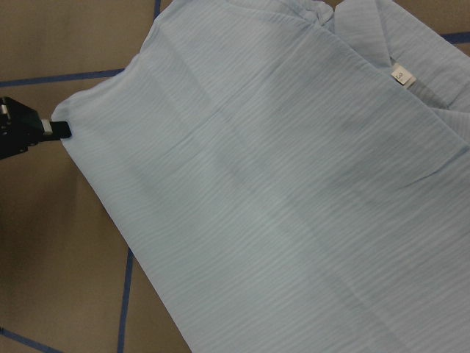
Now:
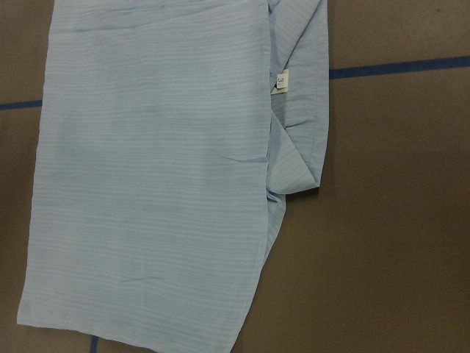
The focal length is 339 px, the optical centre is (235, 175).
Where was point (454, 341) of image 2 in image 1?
out of view
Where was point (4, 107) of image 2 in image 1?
[35, 82]
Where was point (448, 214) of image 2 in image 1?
out of view
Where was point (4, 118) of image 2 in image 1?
[35, 93]
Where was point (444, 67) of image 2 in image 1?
out of view
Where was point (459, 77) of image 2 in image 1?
out of view
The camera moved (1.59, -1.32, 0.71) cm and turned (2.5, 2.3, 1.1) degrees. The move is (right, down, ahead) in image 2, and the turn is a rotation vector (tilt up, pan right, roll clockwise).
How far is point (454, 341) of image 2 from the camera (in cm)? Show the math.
Match in image 1: out of view, so can't triangulate
Depth ~ 27.4 cm
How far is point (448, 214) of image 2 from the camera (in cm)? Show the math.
Match in image 1: out of view, so can't triangulate
Depth ~ 28.7 cm
